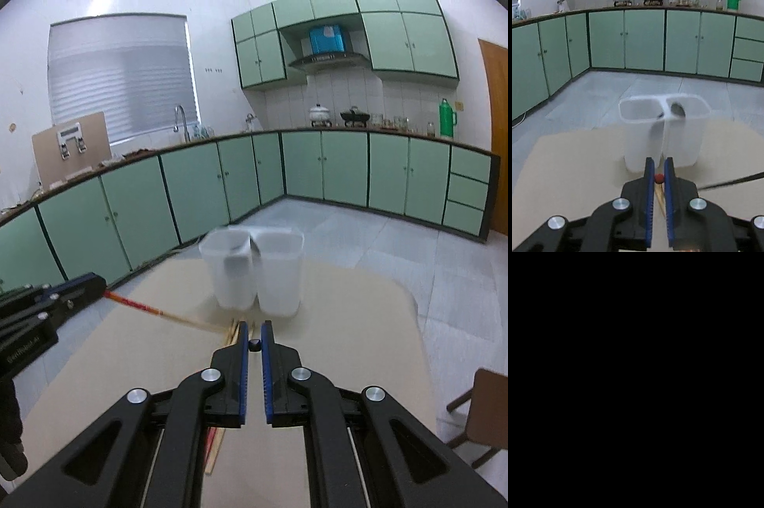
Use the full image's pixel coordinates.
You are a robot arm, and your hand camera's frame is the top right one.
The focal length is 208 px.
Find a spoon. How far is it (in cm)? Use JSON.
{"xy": [677, 109], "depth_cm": 32.2}
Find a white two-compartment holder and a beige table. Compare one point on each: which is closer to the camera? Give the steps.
White two-compartment holder: pixel (647, 142), depth ≈ 33.7 cm
Beige table: pixel (576, 162), depth ≈ 38.9 cm
Compare the depths: 33.7 < 38.9
Closer to the camera: white two-compartment holder
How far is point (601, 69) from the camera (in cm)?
250.0
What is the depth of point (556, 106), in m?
1.676
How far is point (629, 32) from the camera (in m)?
2.194
